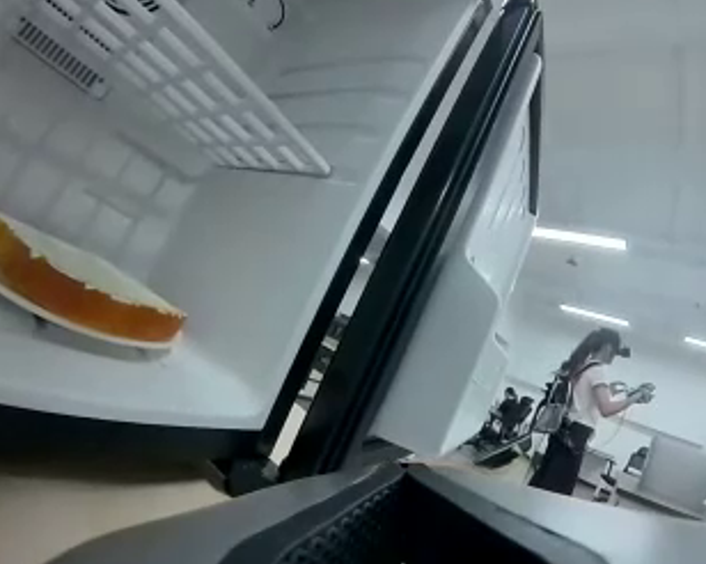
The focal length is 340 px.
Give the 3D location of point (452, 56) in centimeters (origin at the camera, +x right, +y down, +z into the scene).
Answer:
(8.0, -19.5, 25.9)

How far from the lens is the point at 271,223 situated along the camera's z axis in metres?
0.262

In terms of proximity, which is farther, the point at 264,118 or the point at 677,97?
the point at 677,97

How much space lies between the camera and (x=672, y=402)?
12.765ft

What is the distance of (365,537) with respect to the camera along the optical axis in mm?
80

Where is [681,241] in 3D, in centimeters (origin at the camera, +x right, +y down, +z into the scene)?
(394.0, -53.8, 309.7)

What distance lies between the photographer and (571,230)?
151.47 inches

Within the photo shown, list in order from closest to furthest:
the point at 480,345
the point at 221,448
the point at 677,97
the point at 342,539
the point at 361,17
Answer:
the point at 342,539, the point at 221,448, the point at 480,345, the point at 361,17, the point at 677,97

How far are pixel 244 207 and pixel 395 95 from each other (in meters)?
0.152

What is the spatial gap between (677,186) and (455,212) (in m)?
4.106

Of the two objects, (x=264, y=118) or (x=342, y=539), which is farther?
(x=264, y=118)

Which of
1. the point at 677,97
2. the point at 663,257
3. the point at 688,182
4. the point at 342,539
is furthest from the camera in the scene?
the point at 663,257

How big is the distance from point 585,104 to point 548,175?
3.344ft

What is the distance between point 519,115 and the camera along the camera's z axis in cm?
26.3

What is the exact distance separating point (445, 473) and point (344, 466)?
129 mm

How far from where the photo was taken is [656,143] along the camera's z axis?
2.398 m

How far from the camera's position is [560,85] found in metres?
2.506

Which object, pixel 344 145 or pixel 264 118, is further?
pixel 344 145

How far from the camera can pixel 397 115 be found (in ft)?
0.795

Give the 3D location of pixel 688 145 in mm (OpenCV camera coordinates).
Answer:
(2995, -1303, 2187)

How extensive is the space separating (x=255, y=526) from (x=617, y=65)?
3448 mm

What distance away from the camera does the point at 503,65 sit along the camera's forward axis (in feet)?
0.800

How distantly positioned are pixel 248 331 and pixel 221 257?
7.7 centimetres
